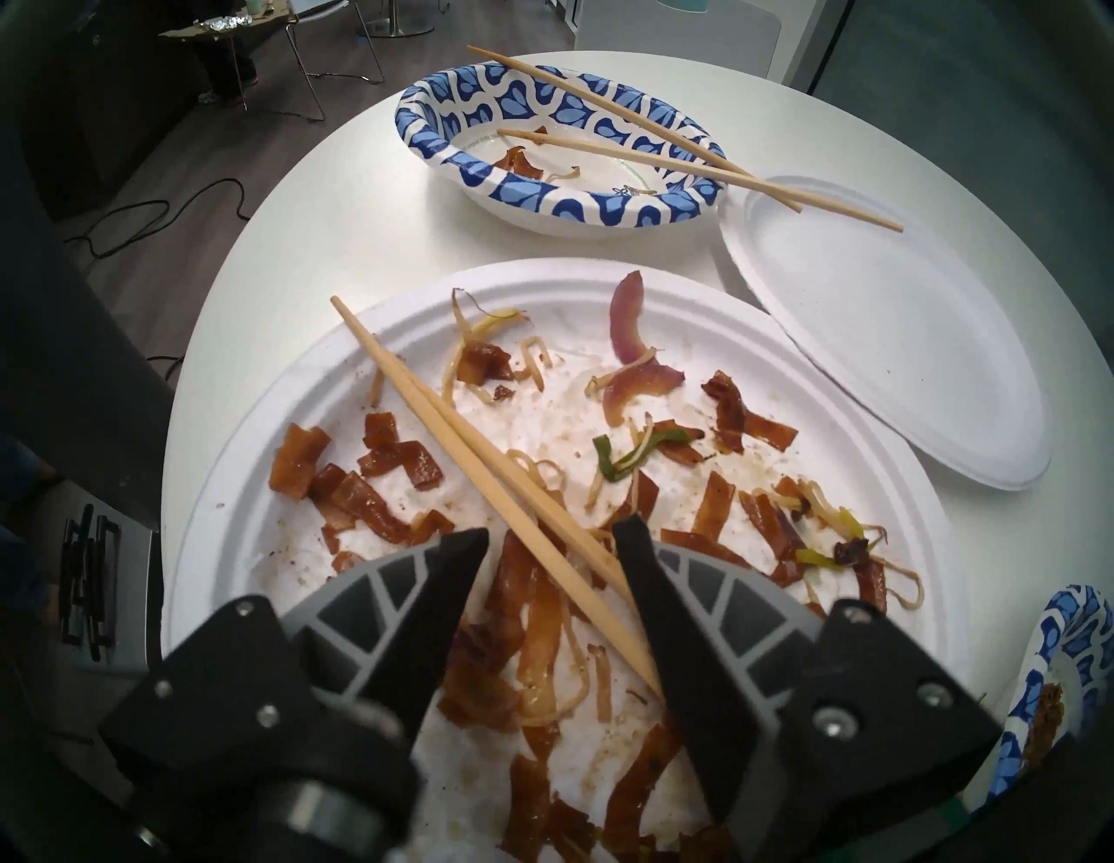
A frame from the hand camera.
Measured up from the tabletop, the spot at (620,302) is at 1.8 centimeters.
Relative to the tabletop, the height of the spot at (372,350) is 1.6 centimeters.
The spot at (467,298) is 1.9 centimeters above the tabletop.
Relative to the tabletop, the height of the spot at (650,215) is 4.0 centimeters.
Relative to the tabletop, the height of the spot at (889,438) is 1.7 centimeters.
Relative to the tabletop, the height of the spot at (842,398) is 1.9 centimeters.
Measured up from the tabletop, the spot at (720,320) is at 2.0 centimeters.
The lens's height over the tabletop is 13.7 centimeters.
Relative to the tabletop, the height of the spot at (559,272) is 2.3 centimeters.
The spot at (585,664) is 0.0 centimeters above the tabletop.
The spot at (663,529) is 0.0 centimeters above the tabletop.
